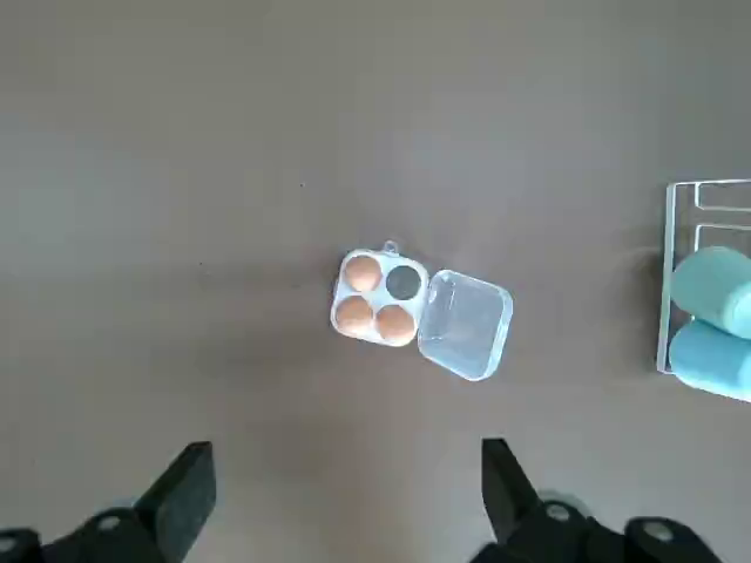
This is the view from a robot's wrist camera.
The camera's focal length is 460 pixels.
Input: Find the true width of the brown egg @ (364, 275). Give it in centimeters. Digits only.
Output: 4.0
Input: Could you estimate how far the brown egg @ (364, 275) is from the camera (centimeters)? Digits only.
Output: 49.9
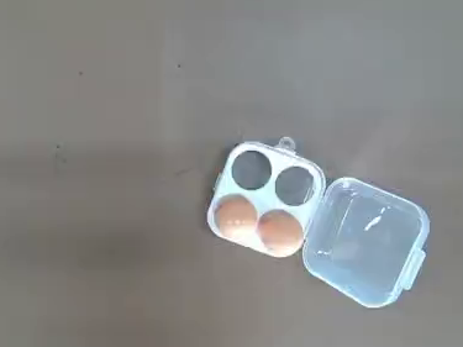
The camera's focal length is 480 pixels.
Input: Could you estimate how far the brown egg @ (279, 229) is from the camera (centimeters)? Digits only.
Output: 45.5
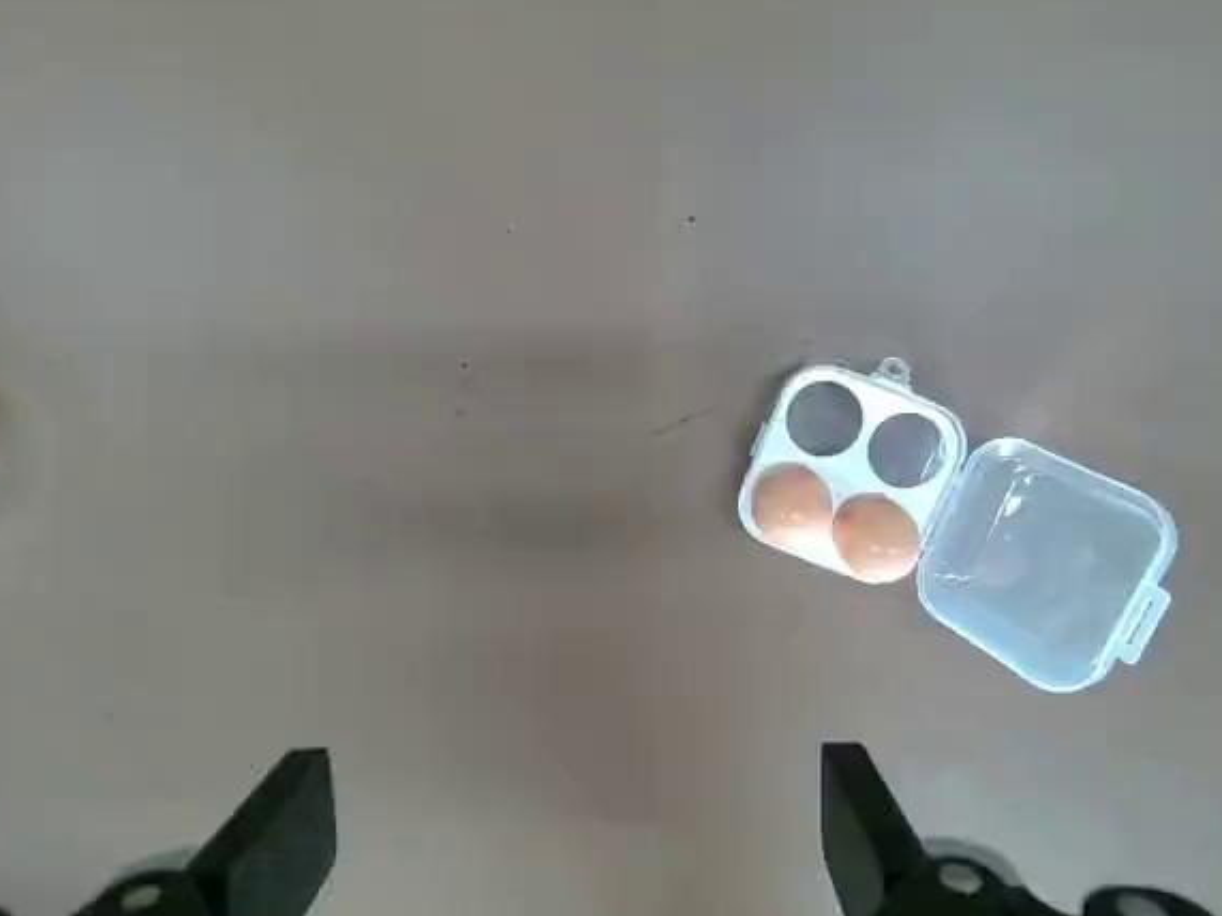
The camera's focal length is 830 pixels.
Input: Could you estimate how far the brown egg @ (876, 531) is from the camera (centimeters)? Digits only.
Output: 41.5
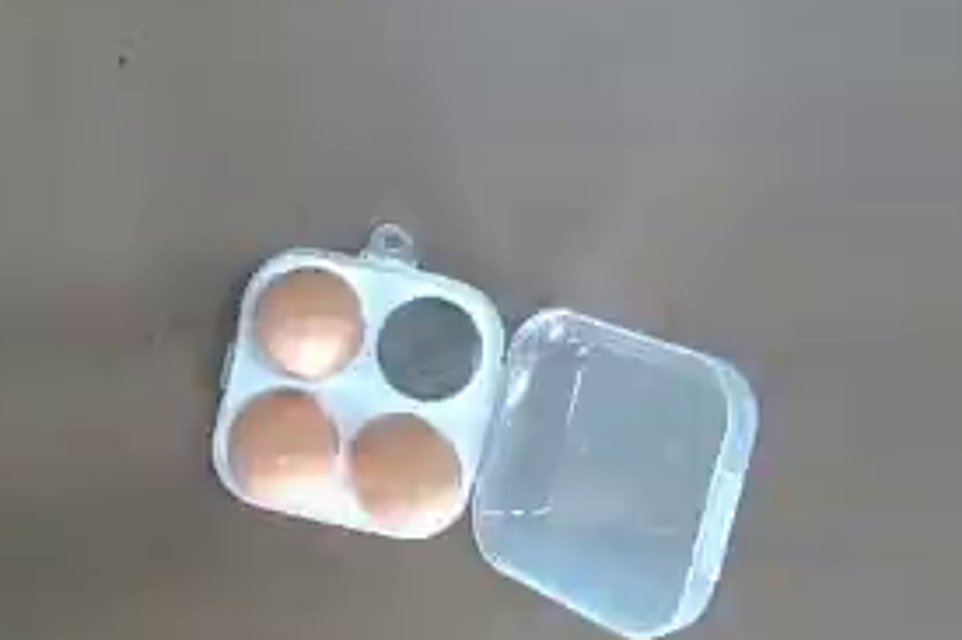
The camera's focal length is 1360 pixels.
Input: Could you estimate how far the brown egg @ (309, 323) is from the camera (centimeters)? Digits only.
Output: 50.8
